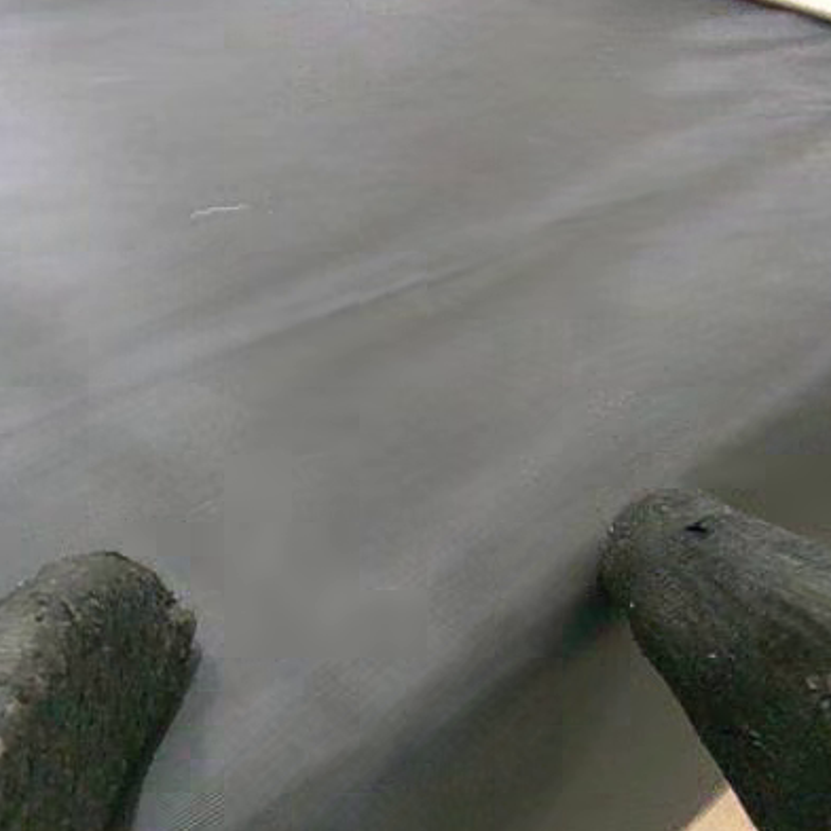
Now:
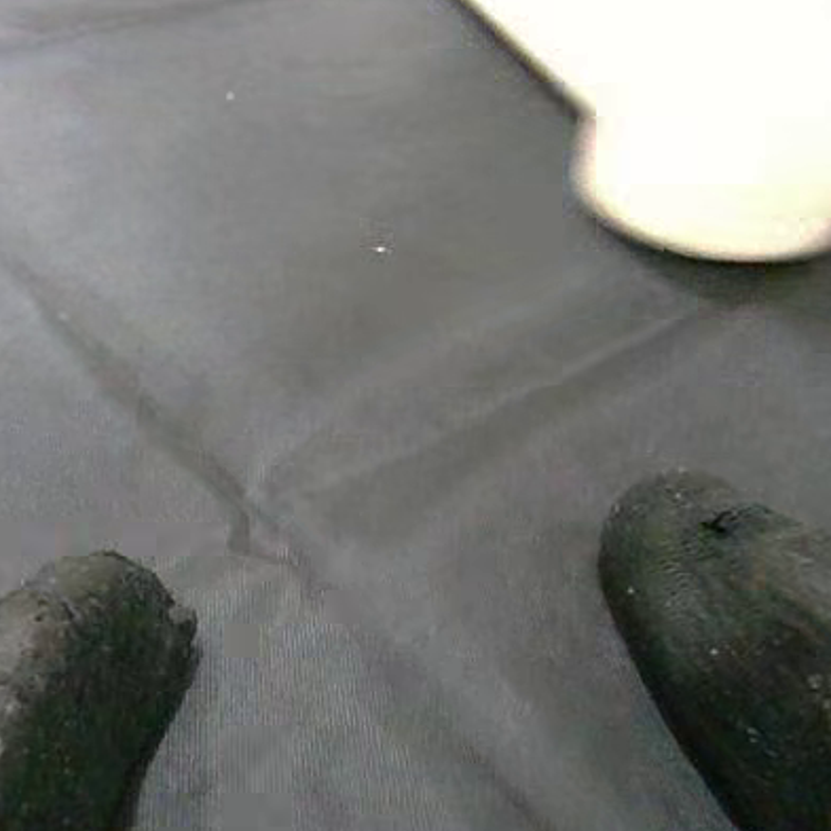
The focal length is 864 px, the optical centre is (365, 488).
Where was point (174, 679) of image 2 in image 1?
on the gripper
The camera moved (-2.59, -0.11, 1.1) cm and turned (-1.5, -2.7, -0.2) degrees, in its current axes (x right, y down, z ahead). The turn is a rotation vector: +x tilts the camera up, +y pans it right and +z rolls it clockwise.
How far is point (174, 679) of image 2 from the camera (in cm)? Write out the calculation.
Same point in image 1: it moves with the camera, so can't triangulate
Estimated depth: about 9.9 cm
